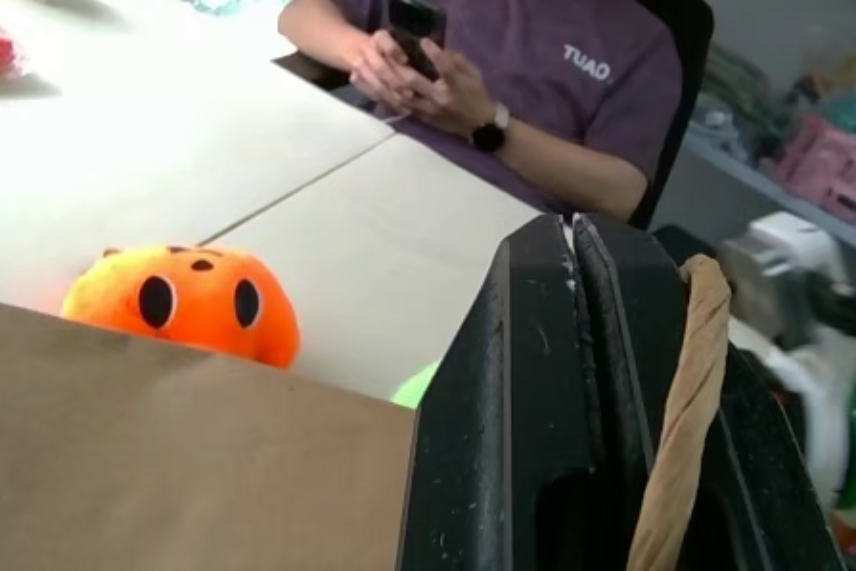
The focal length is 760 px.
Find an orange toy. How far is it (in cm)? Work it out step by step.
Location: (209, 297)
Edge pixels: (89, 270), (296, 317)
Span in the image = √((296 − 89)² + (317 − 270)²) = 212 px
Physical span ≈ 8.7 cm
Depth = focal length × physical span / span in the image = 760 × 8.7 / 212 = 31.2 cm
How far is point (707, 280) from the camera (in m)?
0.070
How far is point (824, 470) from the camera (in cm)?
30.2
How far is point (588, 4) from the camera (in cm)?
112.6
